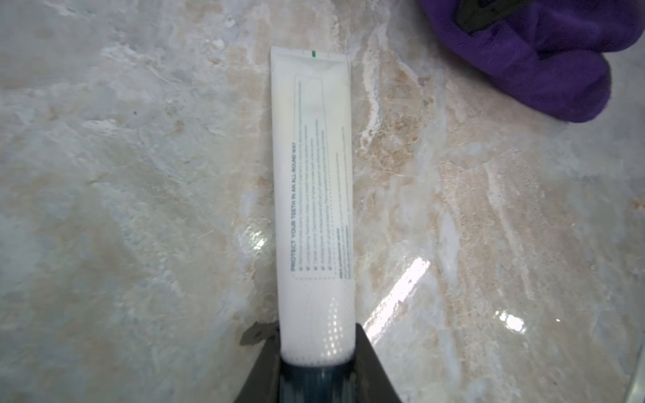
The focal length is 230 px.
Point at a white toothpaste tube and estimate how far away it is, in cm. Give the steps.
Position in the image: (314, 192)
Edge pixels: (309, 51), (317, 366)
Size in the image = √((317 - 309)² + (366 - 51)²) = 315 px
Actual size ≈ 14.7 cm
Depth = focal length · actual size / size in the image = 230 · 14.7 / 315 = 10.7 cm
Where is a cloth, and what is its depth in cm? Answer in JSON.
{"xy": [544, 62], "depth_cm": 14.3}
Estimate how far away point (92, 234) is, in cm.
9.9
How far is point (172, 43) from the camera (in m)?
0.13
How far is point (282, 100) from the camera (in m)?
0.12
